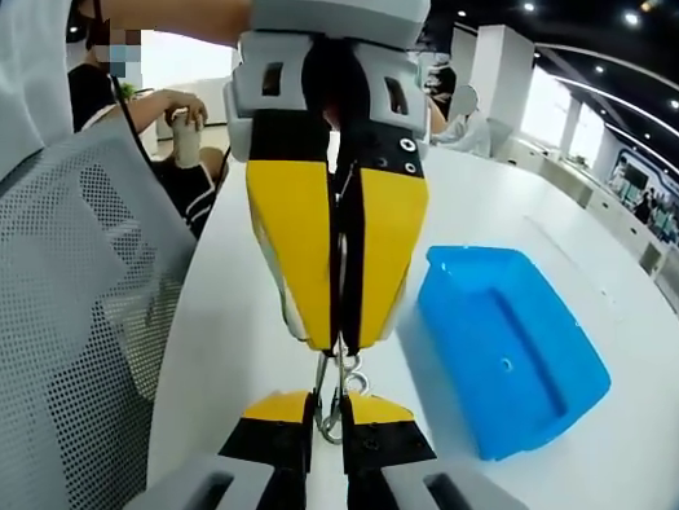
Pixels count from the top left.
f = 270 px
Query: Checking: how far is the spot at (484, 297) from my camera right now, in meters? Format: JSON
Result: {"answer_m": 0.25}
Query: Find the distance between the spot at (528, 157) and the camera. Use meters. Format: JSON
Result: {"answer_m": 2.58}
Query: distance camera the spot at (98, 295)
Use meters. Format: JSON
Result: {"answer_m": 0.16}
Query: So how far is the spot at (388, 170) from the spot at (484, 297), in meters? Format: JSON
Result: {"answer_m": 0.22}
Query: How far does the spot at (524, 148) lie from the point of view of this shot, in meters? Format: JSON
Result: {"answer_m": 2.66}
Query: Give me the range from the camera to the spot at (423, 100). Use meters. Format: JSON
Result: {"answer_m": 0.10}
